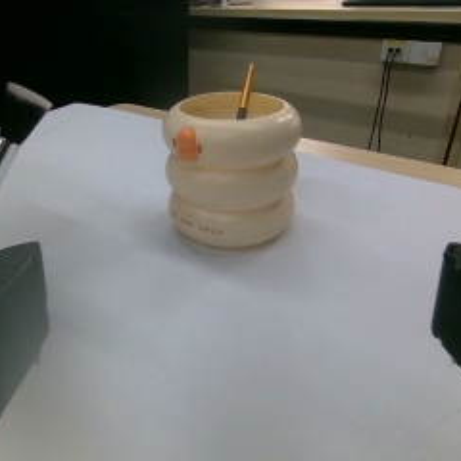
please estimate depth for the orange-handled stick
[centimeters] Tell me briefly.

Close to 33.4 centimetres.

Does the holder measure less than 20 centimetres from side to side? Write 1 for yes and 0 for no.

1

